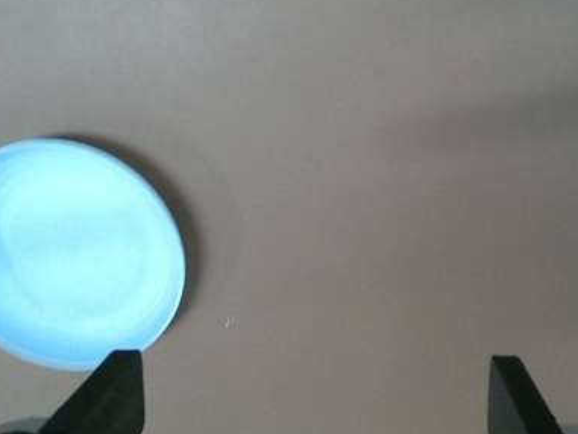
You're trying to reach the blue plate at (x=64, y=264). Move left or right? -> left
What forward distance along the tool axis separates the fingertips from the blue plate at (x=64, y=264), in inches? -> 13
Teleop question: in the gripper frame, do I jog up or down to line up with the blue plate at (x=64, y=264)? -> down
